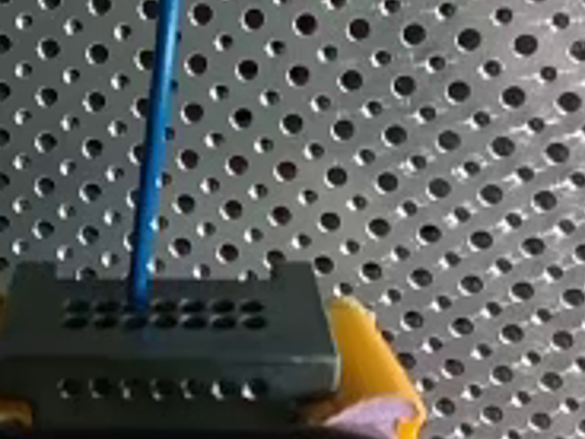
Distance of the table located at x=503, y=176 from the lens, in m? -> 0.391 metres
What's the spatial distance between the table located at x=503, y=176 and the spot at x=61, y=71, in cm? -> 17.9 centimetres
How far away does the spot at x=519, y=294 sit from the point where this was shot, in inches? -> 16.3 inches
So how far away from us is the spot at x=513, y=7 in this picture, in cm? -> 36.5 centimetres
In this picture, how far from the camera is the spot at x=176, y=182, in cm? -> 39.4 centimetres
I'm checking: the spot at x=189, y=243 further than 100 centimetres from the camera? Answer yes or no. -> no
